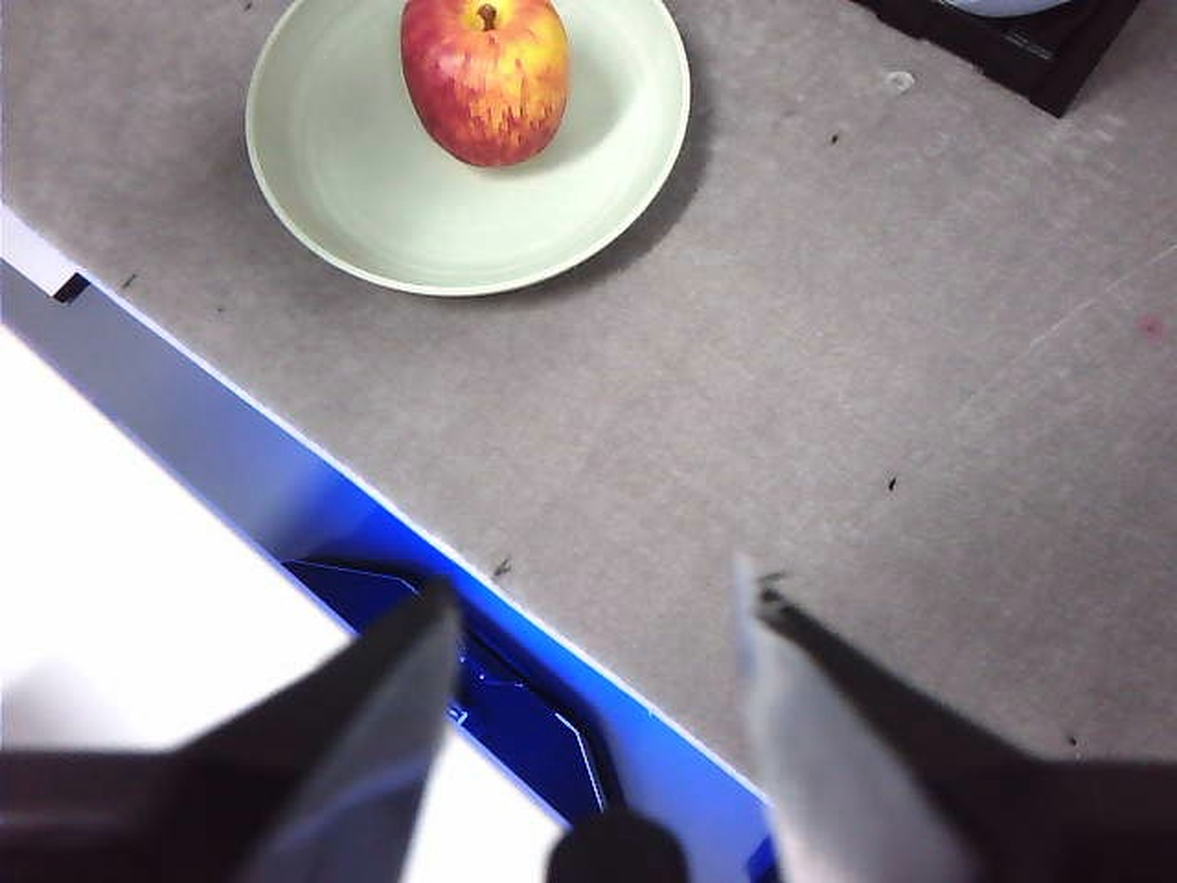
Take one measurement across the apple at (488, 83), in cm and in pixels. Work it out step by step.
Physical size ≈ 6.6 cm
Opposite edges: (407, 83), (569, 83)
Size in pixels = 569 - 407 = 162 px
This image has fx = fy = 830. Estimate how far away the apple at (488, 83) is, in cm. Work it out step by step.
Depth = focal length * physical size / size in pixels = 830 * 6.6 / 162 = 33.8 cm
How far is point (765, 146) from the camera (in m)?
0.390
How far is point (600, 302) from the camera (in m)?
0.370
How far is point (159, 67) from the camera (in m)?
0.414
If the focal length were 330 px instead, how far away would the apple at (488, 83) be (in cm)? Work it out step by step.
Depth = focal length * physical size / size in pixels = 330 * 6.6 / 162 = 13.4 cm
